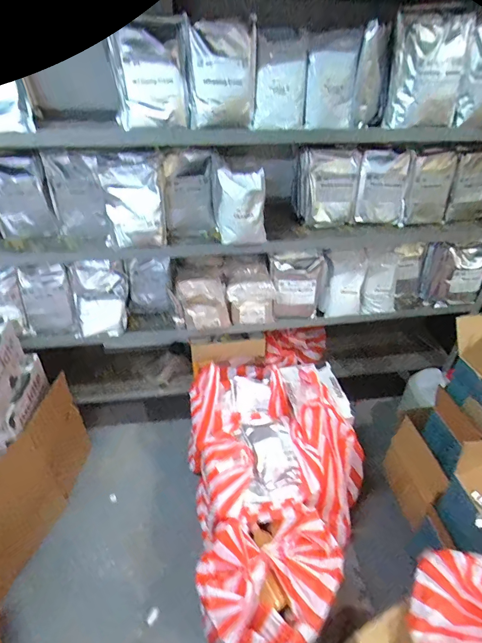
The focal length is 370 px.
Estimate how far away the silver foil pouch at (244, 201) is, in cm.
121.2
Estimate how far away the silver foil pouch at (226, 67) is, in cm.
105.6
